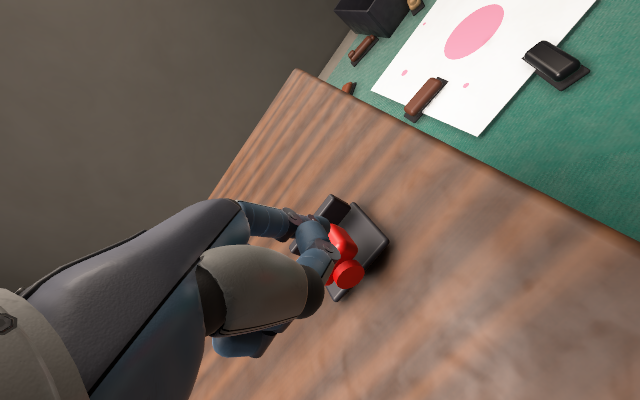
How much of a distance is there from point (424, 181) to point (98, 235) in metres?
2.594

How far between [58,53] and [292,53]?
1326 millimetres

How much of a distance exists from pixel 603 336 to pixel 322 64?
7.479 ft

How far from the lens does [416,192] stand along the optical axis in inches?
11.41

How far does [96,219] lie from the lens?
212.5 centimetres

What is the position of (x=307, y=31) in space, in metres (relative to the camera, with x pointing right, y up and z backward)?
(-0.085, 1.151, -2.018)

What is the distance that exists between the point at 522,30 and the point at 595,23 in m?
0.208

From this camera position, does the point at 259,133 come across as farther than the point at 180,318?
Yes

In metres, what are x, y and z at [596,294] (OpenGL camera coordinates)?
(0.161, -0.055, -0.172)

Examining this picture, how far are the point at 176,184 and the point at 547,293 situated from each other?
2373 millimetres

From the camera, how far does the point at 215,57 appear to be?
6.202 feet

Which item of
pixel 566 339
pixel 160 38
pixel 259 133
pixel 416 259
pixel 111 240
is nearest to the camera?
pixel 566 339

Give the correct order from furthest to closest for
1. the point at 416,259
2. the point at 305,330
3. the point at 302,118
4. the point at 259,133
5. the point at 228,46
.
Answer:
the point at 228,46, the point at 259,133, the point at 302,118, the point at 305,330, the point at 416,259

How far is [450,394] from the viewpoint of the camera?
0.672 ft

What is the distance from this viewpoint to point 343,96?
457 millimetres

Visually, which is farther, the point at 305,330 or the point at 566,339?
the point at 305,330

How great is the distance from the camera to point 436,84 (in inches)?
48.41

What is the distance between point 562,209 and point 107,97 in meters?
2.234

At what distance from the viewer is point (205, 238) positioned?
0.087 meters

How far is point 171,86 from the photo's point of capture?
1.880 meters

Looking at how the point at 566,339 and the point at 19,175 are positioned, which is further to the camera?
the point at 19,175

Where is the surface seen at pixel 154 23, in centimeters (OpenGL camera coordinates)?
(-94.7, 101.0, -169.0)

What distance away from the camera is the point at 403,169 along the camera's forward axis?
31.3cm
